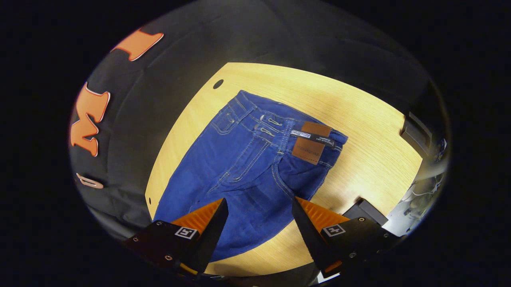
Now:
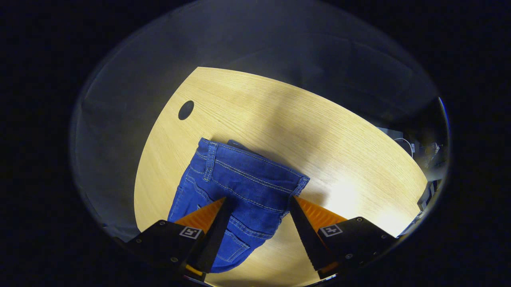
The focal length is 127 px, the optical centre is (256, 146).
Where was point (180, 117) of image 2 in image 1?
[214, 87]
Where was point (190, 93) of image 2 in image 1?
[222, 76]
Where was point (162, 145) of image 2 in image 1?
[199, 105]
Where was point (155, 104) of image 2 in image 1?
[198, 83]
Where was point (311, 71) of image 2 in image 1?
[314, 67]
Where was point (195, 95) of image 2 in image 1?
[226, 76]
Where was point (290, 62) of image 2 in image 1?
[296, 60]
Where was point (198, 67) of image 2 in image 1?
[228, 63]
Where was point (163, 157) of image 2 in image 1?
[198, 111]
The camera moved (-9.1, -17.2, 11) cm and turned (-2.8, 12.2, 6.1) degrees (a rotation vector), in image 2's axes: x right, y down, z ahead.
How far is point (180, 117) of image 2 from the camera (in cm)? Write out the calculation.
Same point in image 1: (214, 87)
Lens distortion: too large to triangulate
Estimated depth ≈ 25.6 cm
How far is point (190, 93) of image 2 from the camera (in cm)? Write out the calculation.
Same point in image 1: (222, 76)
Lens distortion: too large to triangulate
Estimated depth ≈ 26.8 cm
